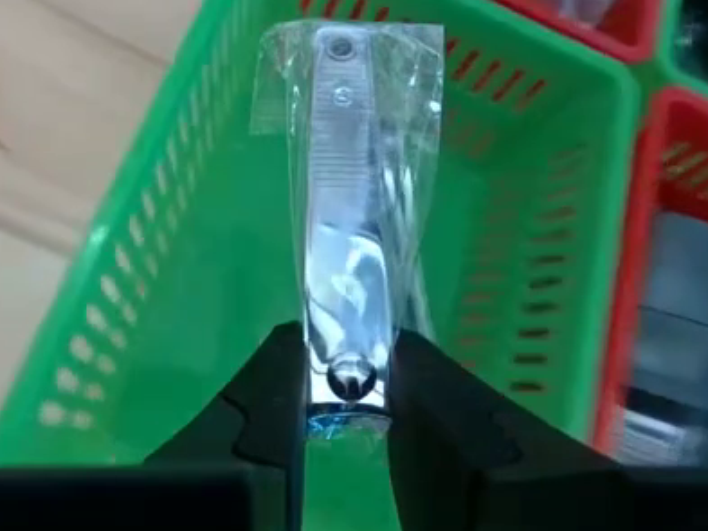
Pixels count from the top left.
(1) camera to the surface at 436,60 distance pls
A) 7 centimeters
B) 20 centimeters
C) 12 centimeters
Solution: C) 12 centimeters
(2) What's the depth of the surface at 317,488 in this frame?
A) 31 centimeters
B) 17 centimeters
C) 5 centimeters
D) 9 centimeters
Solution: B) 17 centimeters
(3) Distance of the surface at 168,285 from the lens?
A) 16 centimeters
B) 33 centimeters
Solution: A) 16 centimeters
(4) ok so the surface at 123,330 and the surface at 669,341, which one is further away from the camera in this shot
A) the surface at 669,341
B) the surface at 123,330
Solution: A) the surface at 669,341
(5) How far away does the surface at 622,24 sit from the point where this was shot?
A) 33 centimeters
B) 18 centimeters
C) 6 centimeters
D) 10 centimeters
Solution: B) 18 centimeters
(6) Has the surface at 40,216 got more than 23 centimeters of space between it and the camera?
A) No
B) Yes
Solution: A) No
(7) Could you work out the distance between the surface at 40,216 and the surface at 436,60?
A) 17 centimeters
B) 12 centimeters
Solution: B) 12 centimeters
